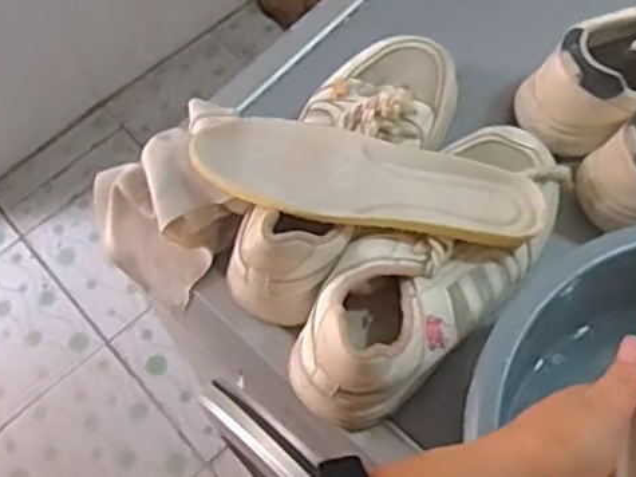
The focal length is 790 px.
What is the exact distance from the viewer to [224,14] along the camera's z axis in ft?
5.847

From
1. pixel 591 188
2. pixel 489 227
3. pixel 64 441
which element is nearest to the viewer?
pixel 489 227

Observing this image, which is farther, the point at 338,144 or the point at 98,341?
the point at 98,341

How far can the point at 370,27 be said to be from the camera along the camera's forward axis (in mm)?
715

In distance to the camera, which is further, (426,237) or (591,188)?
(591,188)

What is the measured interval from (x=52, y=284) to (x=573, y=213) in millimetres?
1119

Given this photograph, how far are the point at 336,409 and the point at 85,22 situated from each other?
4.235 feet

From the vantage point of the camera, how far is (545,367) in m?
0.525

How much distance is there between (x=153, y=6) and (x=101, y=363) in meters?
0.764

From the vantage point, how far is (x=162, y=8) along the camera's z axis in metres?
1.688

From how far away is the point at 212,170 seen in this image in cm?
55.4

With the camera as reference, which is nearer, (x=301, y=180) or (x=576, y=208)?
(x=301, y=180)

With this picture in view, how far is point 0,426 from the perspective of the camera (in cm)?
137.5

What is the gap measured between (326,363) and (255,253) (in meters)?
0.087

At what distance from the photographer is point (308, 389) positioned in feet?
1.712

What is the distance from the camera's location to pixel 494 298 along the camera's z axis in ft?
1.756

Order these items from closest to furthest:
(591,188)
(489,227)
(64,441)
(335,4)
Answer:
(489,227) < (591,188) < (335,4) < (64,441)

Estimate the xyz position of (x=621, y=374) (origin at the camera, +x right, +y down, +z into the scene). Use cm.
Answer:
(15.5, 6.9, 40.7)

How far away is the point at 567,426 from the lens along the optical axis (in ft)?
1.268

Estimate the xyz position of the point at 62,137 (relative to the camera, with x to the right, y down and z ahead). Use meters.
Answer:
(-0.522, -0.206, 1.601)

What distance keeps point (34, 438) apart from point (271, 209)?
1.041 m

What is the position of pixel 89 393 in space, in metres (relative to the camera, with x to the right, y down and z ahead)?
(-0.410, 0.277, 1.405)

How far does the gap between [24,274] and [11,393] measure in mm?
226
